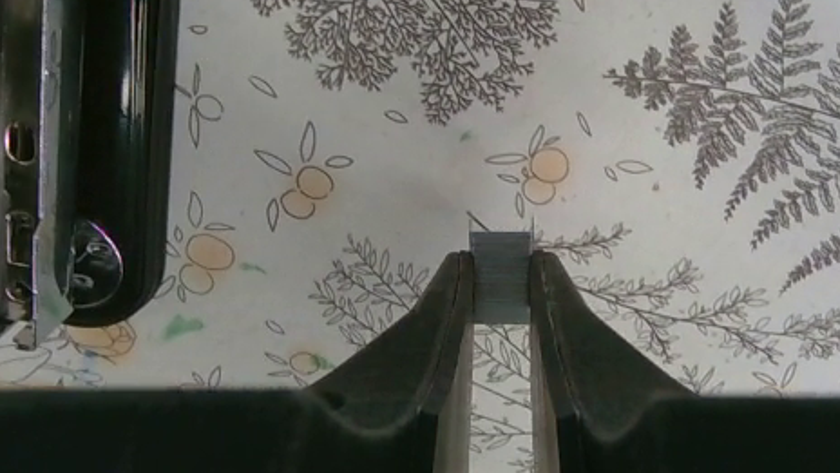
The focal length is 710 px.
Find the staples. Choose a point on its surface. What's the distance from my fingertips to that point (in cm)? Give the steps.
Where the fingertips would meet: at (504, 268), depth ≈ 14.9 cm
Staples: at (504, 256), depth ≈ 14.3 cm
Ahead = object depth - fingertip depth = 14.3 - 14.9 = -0.6 cm
Right of the fingertips ≈ 0.0 cm
Down from the fingertips ≈ -0.3 cm
Total distance = √(ahead² + right² + down²) = √((-0.6)² + 0.0² + (-0.3)²) = 0.7 cm
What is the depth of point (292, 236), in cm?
19.0
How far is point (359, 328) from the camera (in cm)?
20.3
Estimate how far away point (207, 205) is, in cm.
18.6
